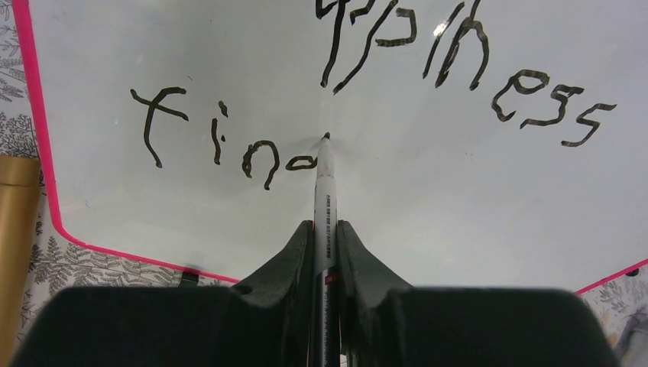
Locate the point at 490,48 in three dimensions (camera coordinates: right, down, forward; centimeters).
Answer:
(7.0, -6.0, 14.2)

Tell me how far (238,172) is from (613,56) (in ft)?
0.627

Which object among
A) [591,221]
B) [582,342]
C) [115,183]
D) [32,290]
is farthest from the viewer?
[32,290]

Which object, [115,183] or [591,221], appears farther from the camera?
[591,221]

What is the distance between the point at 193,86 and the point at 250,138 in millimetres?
37

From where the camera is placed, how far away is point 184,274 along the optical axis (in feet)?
0.879

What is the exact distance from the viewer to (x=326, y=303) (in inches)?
3.96

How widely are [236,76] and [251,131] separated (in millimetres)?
31

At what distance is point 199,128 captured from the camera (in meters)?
0.171

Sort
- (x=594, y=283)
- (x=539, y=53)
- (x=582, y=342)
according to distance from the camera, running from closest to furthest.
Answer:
(x=582, y=342), (x=539, y=53), (x=594, y=283)

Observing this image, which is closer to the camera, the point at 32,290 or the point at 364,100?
the point at 364,100

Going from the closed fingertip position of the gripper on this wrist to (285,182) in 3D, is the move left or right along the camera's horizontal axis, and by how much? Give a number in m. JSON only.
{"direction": "left", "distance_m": 0.024}

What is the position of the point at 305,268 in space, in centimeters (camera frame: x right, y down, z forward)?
(-0.6, 2.3, 9.4)

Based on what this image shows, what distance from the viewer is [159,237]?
0.783ft

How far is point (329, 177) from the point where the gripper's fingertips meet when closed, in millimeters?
24

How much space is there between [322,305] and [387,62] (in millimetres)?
106

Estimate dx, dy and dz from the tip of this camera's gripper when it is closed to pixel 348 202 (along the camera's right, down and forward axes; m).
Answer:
(0.014, -0.009, 0.063)

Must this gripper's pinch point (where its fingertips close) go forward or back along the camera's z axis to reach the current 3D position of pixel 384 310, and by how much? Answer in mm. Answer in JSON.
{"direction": "back", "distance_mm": 110}

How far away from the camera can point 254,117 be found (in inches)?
6.53

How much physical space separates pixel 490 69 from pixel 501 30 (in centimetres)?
1.7

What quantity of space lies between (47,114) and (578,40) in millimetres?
250

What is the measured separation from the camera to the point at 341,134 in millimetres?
174

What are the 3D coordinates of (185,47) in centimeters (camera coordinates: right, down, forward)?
(-6.1, -6.0, 14.1)

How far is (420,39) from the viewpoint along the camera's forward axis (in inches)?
5.46

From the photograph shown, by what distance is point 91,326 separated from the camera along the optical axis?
0.031 metres

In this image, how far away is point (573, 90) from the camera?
155mm

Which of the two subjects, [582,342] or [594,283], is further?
[594,283]
